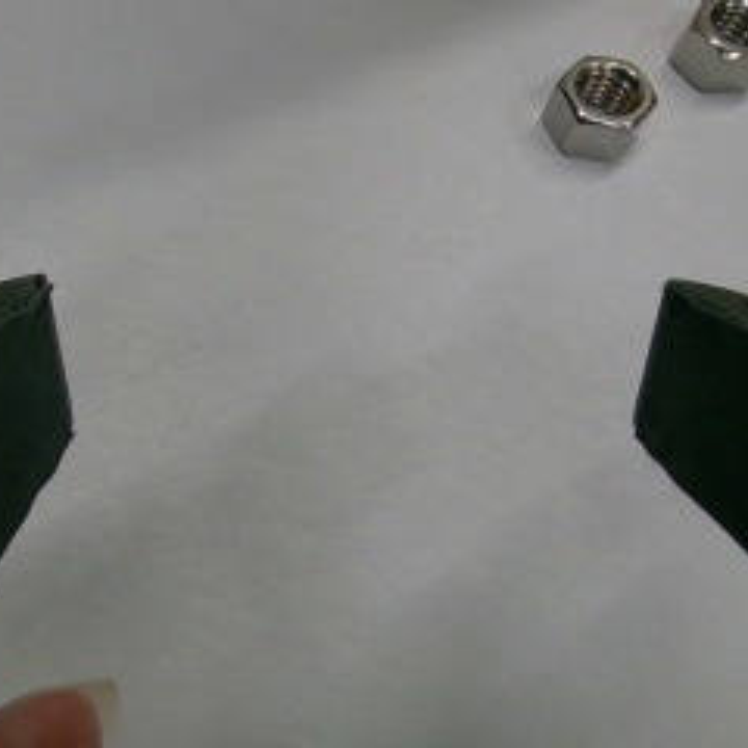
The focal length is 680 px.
Question: What width must the gripper clear to close on the nut near [603, 101] (centimeters)? A rough figure will do. Spell it out.
Answer: Two centimetres.

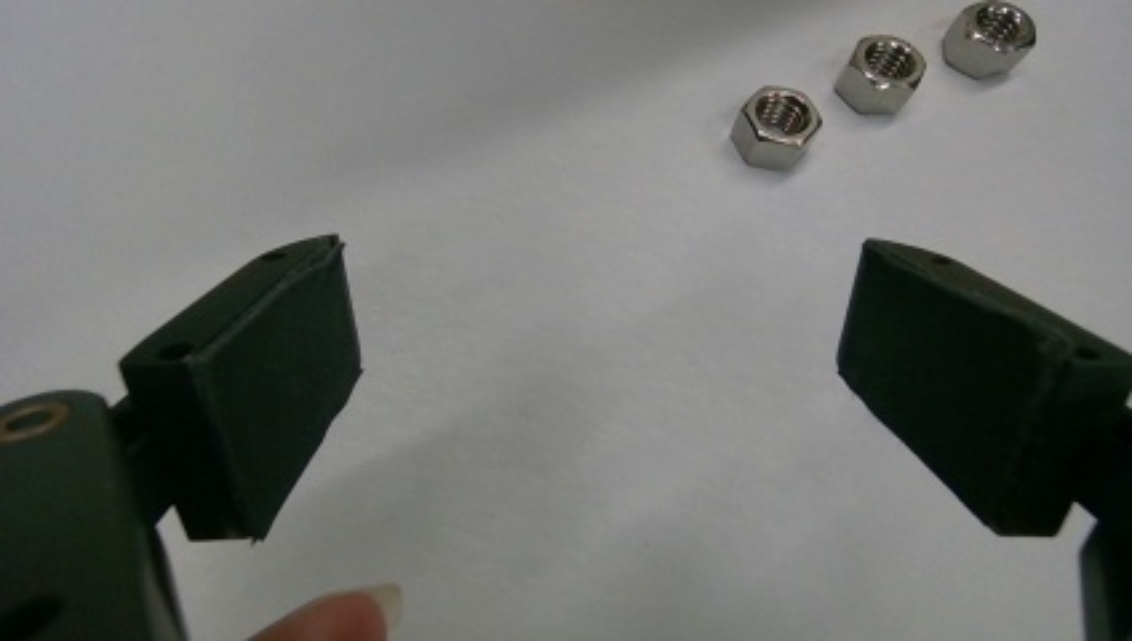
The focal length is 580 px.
Question: What width must the gripper clear to close on the small steel hex nut near [882, 73] (centimeters)? A rough figure will do. Spell it out.
Answer: Two centimetres.

